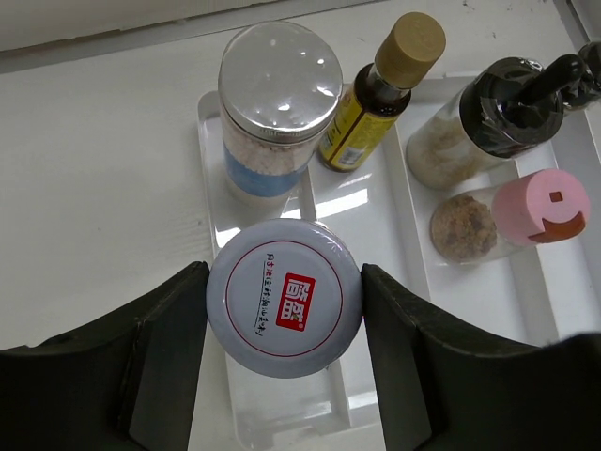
Which lies at the greater depth: the spot at pixel (448, 243) or the spot at pixel (443, 314)?
A. the spot at pixel (443, 314)
B. the spot at pixel (448, 243)
B. the spot at pixel (448, 243)
depth of the spot at pixel (460, 87) relative to the spot at pixel (332, 422), how much more
A. 0.079 m
B. 0.139 m
C. 0.045 m
D. 0.242 m
C. 0.045 m
Depth estimate for the spot at pixel (363, 296), please.
A. 0.140 m
B. 0.257 m
C. 0.471 m
D. 0.076 m
A. 0.140 m
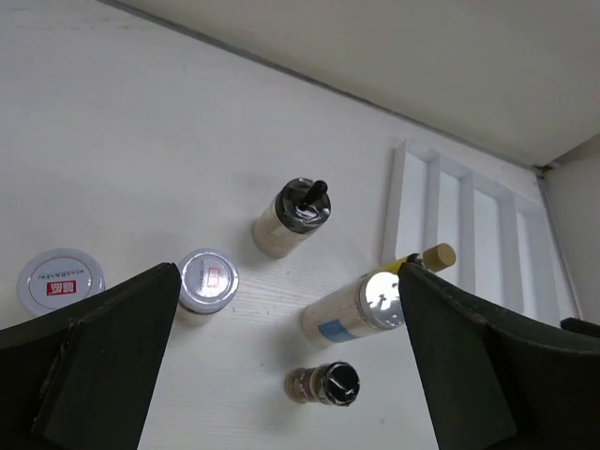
Which lies at the greater depth: the spot at pixel (292, 42) or the spot at pixel (298, 414)?
A. the spot at pixel (292, 42)
B. the spot at pixel (298, 414)
A. the spot at pixel (292, 42)
depth of the spot at pixel (274, 100) relative to the spot at pixel (190, 248), how much more
A. 0.087 m
B. 0.151 m
C. 0.050 m
B. 0.151 m
Depth estimate for the spot at pixel (79, 268), please.
A. 0.308 m
B. 0.544 m
A. 0.308 m
